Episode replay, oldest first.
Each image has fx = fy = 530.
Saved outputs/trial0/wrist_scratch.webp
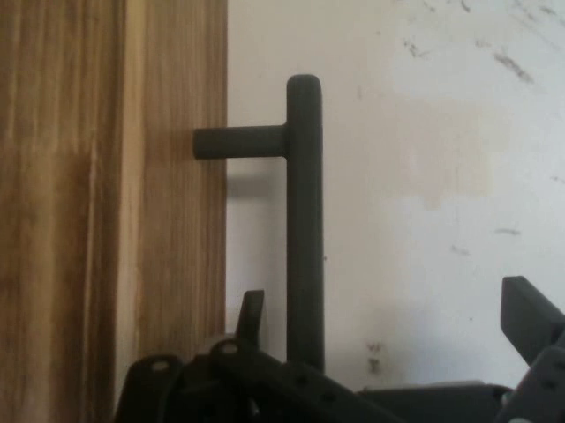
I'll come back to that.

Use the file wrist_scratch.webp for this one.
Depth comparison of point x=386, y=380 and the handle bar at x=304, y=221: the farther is point x=386, y=380.
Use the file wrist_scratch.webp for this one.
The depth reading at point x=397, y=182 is 28cm.
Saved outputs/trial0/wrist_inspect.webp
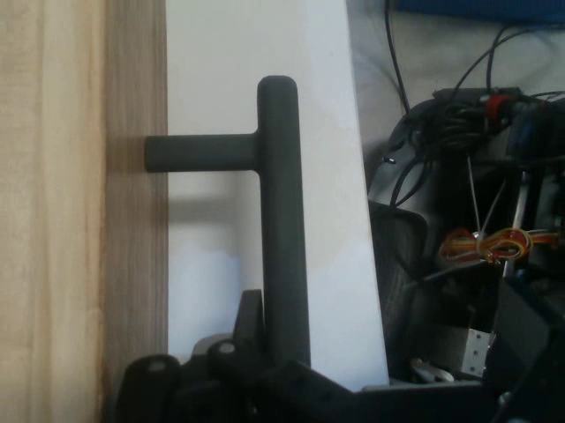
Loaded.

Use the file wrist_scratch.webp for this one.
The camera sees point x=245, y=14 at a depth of 30cm.
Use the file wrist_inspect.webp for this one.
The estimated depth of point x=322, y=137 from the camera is 26cm.
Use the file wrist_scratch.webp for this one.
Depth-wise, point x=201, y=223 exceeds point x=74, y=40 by 8cm.
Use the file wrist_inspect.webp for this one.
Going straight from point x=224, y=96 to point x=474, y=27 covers 71cm.
